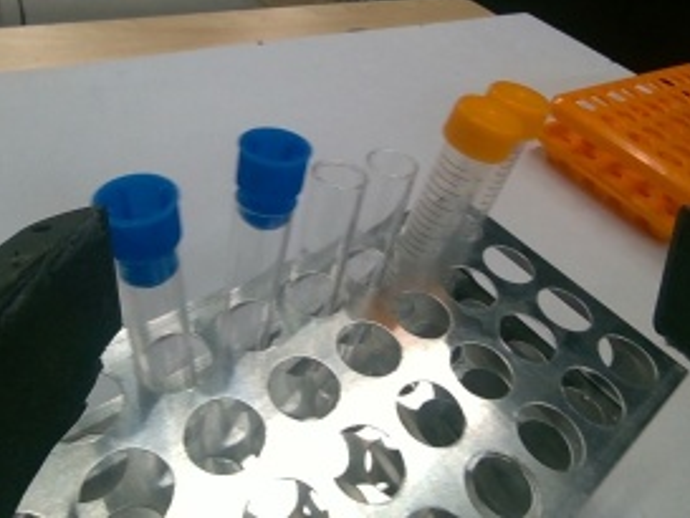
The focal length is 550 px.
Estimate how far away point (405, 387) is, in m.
0.146
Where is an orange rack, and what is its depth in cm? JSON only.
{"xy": [665, 137], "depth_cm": 37.3}
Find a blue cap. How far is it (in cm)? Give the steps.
Location: (137, 195)
Edge pixels: (128, 176), (166, 278)
Size in the image = sqrt((166 - 128)^2 + (278 - 176)^2) = 109 px
True size: about 2.2 cm
Distance = focal length * true size / size in the image = 550 * 2.2 / 109 = 11.1 cm
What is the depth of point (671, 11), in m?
1.072
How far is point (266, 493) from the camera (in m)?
0.119
